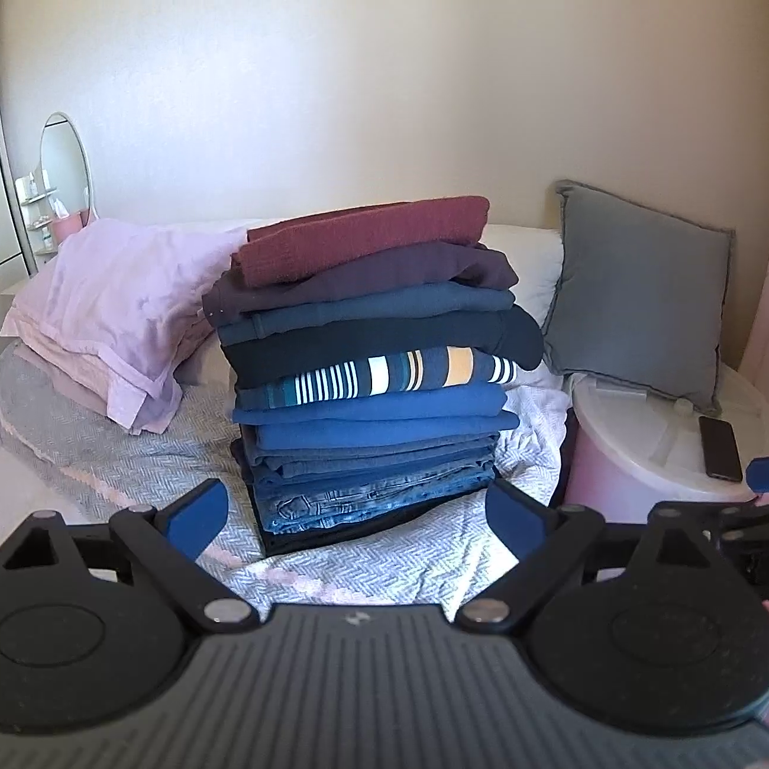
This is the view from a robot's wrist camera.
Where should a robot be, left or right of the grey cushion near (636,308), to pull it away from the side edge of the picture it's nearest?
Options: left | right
left
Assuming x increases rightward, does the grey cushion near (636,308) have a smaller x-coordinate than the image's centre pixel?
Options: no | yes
no
